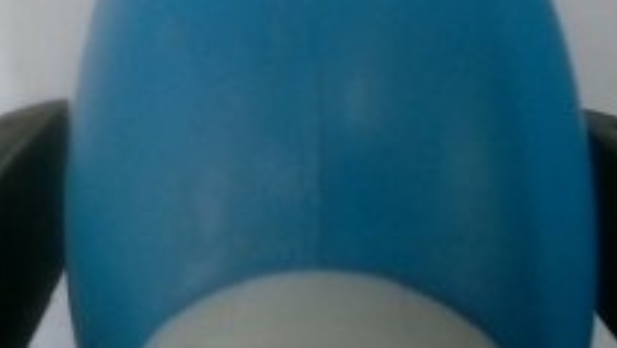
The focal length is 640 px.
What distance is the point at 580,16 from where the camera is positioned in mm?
209

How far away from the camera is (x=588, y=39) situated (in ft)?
0.69

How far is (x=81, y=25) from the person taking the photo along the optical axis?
0.691 feet

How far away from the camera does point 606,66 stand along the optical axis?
21.5cm

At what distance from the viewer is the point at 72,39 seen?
21.2 centimetres

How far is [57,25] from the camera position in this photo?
8.29 inches

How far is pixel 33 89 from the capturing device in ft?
0.72
